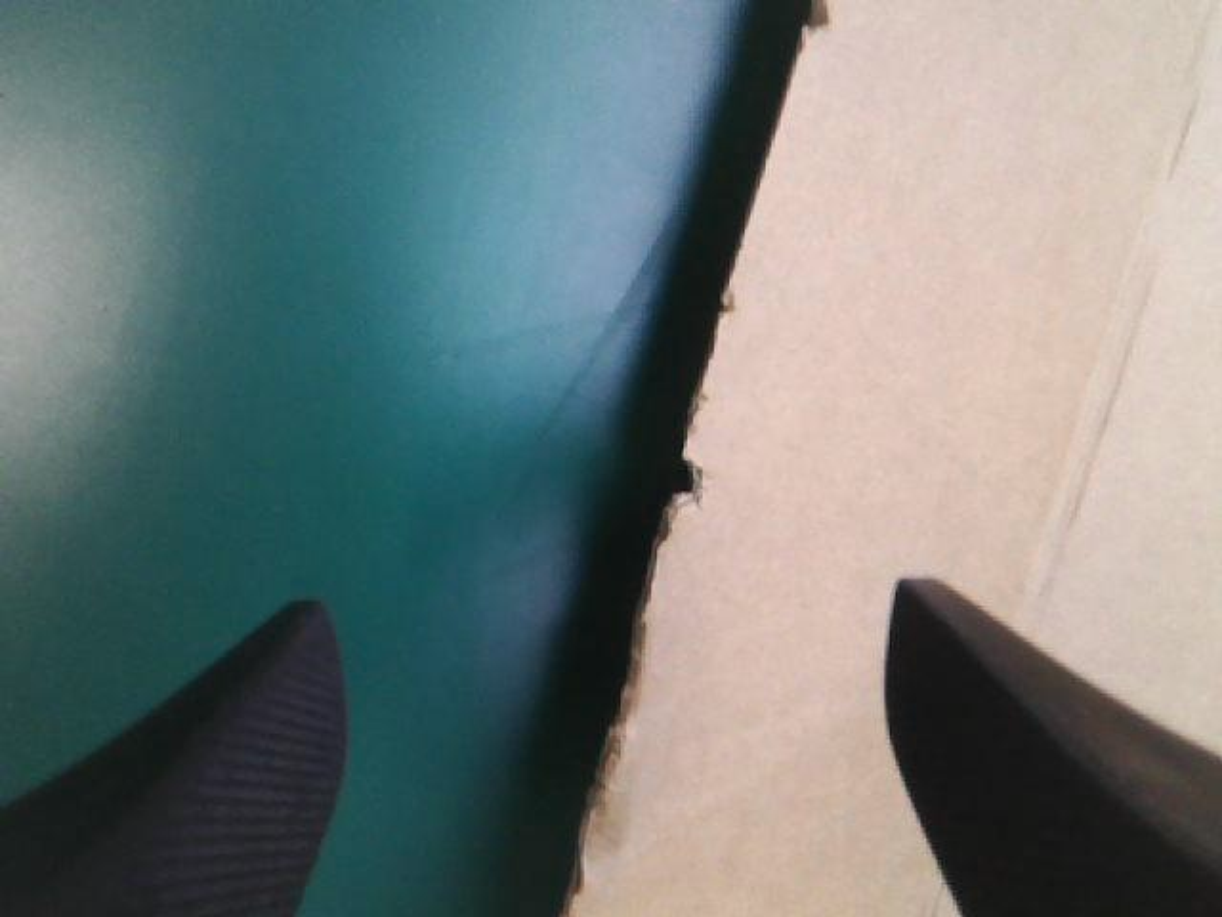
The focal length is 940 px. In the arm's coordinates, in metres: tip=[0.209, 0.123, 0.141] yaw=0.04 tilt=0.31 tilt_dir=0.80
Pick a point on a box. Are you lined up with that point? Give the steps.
Box: at (919, 344)
Where the gripper would land: (531, 521)
Offset right in the picture: about 0.081 m
Offset up in the picture: about 0.031 m
Picture right, in the arm's axes = (cos(yaw), sin(yaw)) = (cos(0.04), sin(0.04)) = (0.999, 0.040)
Picture up, in the arm's axes = (-sin(yaw), cos(yaw)) = (-0.040, 0.999)
Move = offset right * picture right + offset up * picture up = 0.081 * (0.999, 0.040) + 0.031 * (-0.040, 0.999) = (0.080, 0.034) m
Goal = tip + move = (0.209, 0.123) + (0.080, 0.034) = (0.289, 0.157) m
Distance to move = sqrt(0.080^2 + 0.034^2) = 0.087 m
Lined up (within 0.02 m)? 0.087 >= 0.02, so no
